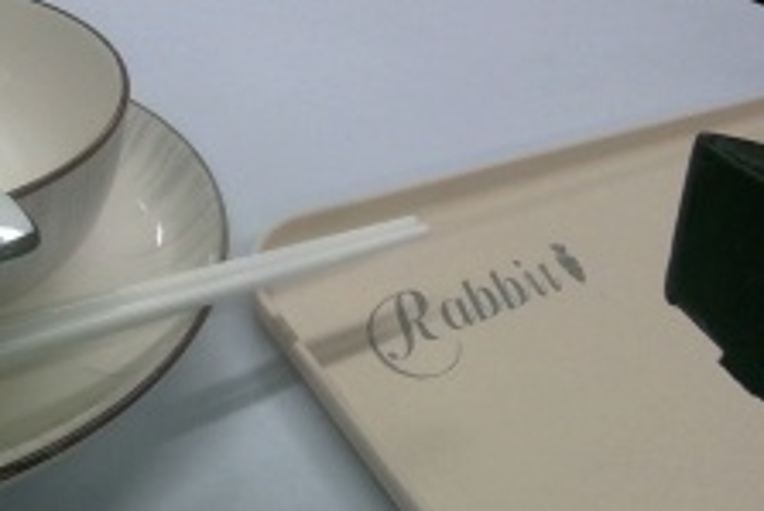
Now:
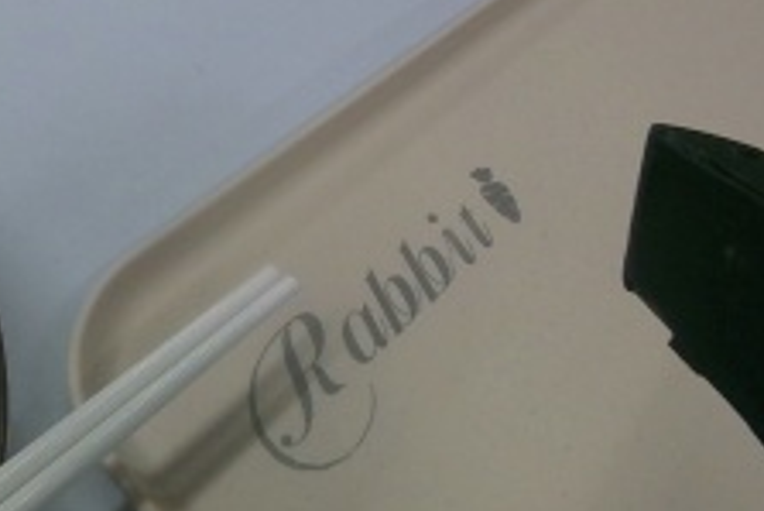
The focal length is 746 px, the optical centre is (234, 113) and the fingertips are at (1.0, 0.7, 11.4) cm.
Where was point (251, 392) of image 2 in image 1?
[369, 323]
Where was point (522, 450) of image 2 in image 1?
[568, 410]
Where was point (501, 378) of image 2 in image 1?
[558, 367]
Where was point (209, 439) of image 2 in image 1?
[337, 338]
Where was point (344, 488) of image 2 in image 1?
[432, 392]
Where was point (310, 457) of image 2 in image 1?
[408, 368]
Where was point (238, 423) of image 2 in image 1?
[358, 336]
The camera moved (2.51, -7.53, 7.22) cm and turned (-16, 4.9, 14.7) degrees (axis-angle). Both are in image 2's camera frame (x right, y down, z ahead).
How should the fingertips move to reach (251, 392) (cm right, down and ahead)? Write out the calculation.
Match in image 1: (369, 323)
Lens distortion: small
Corrected for the turn = (369, 323) rotated by (16, -4.9, -14.7) degrees = (322, 79)
Parallax in y = 79 - 392 = -313 px
Pixels from centre = 79 - 113 = -34 px
Depth = (focal length · move down - pixels from centre · move ahead) / parallax = (746 · (-7.53) - (-34) · 7.22) / (-313) = (-5617.38 - (-245.48)) / (-313) = -5371.9 / (-313) = 17.2 cm
Right of the camera = (x - centre x) · depth / focal length = (251 - 234) · 17.2 / 746 = 0.4 cm
Down from the camera = (y - centre y) · depth / focal length = (392 - 113) · 17.2 / 746 = 6.4 cm
From the fingertips = (right, down, depth) - fingertips = (0.4, 6.4, 17.2) - (1.0, 0.7, 11.4) = (-0.6, 5.7, 5.8) cm
Between the fingers? no
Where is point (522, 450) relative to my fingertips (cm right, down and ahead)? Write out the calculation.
Match in image 1: (568, 410)
Lens distortion: small
Corrected for the turn = (568, 410) rotated by (16, -4.9, -14.7) degrees = (512, 107)
Parallax in y = 107 - 450 = -343 px
Pixels from centre = 107 - 113 = -6 px
Depth = (focal length · move down - pixels from centre · move ahead) / parallax = (746 · (-7.53) - (-6) · 7.22) / (-343) = (-5617.38 - (-43.32)) / (-343) = -5574.06 / (-343) = 16.3 cm
Right of the camera = (x - centre x) · depth / focal length = (522 - 234) · 16.3 / 746 = 6.3 cm
Down from the camera = (y - centre y) · depth / focal length = (450 - 113) · 16.3 / 746 = 7.4 cm
From the fingertips = (right, down, depth) - fingertips = (6.3, 7.4, 16.3) - (1.0, 0.7, 11.4) = (5.3, 6.7, 4.9) cm
Between the fingers? no
